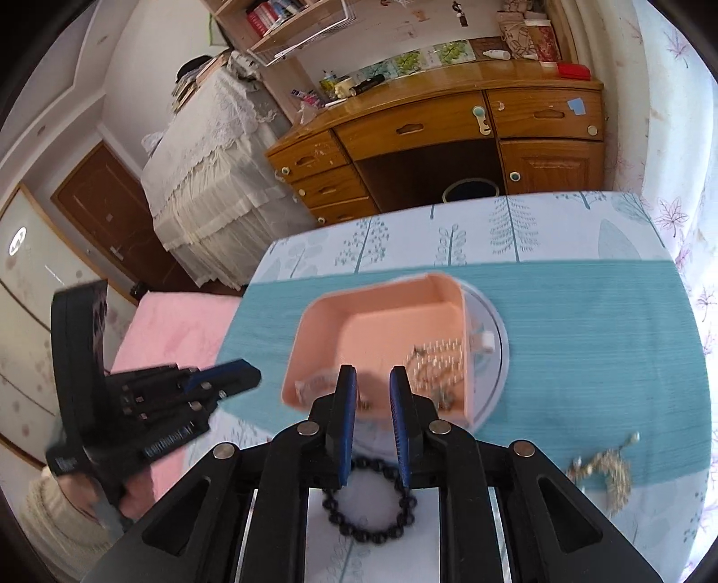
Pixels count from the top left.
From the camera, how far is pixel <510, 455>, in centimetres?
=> 6
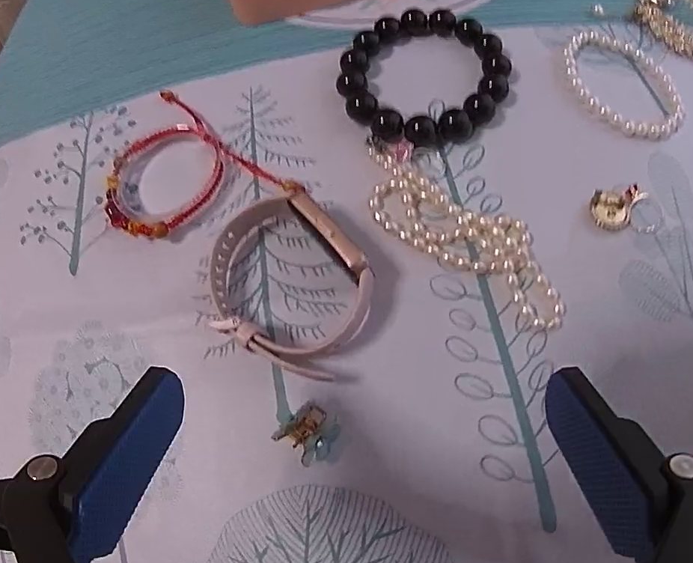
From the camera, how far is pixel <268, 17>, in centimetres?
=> 24
